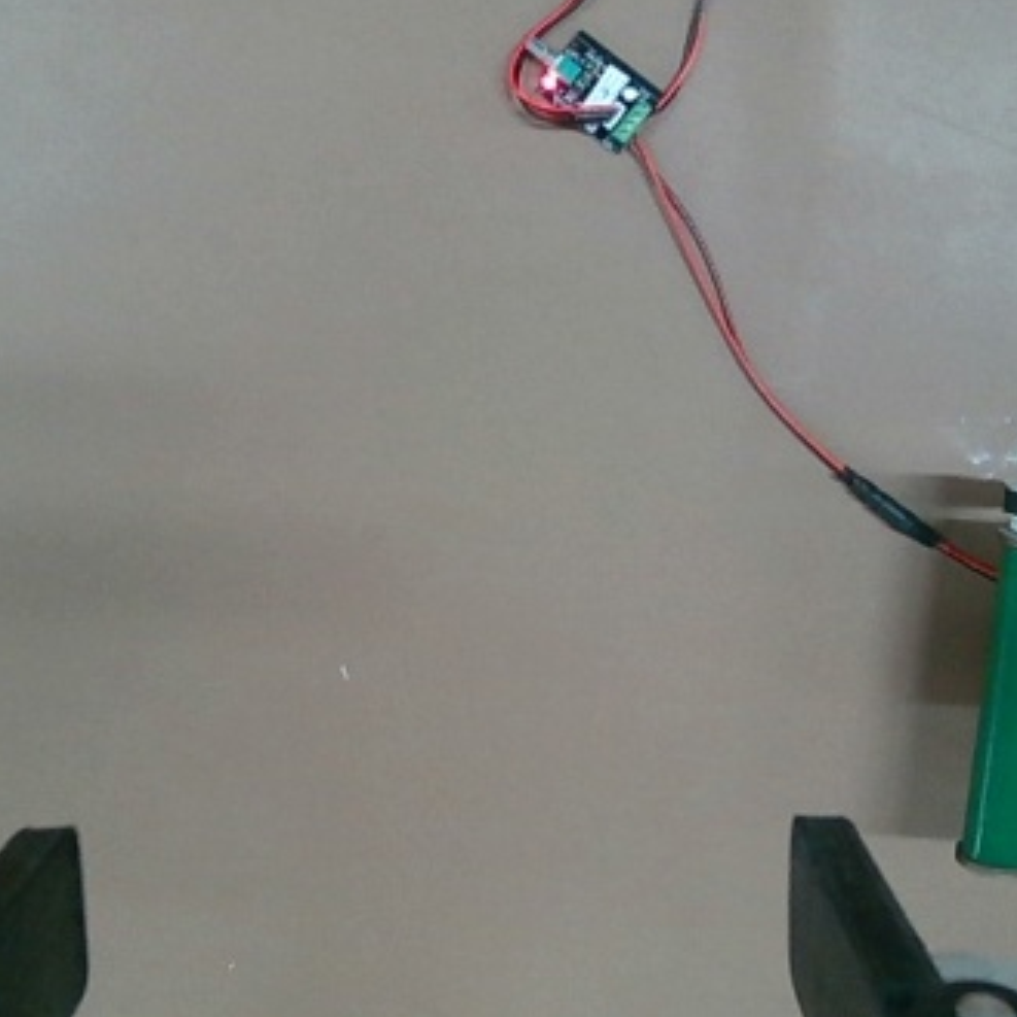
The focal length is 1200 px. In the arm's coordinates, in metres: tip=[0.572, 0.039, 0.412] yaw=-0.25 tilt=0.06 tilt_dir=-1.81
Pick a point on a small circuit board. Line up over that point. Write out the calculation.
Small circuit board: at (588, 75)
Going straight down, the gripper lands at: (498, 398)
Error right in the picture ≈ 0.045 m
Error up in the picture ≈ 0.151 m
Picture right, in the arm's axes = (cos(yaw), sin(yaw)) = (cos(-0.25), sin(-0.25)) = (0.969, -0.247)
Picture up, in the arm's axes = (-sin(yaw), cos(yaw)) = (0.247, 0.969)
Move = error right × picture right + error up × picture up = 0.045 × (0.969, -0.247) + 0.151 × (0.247, 0.969) = (0.081, 0.135) m
Target = tip + move = (0.572, 0.039) + (0.081, 0.135) = (0.653, 0.174) m
Distance to move = √(0.081² + 0.135²) = 0.157 m
Lined up before moving (within 0.02 m)? 0.157 ≥ 0.02, so no
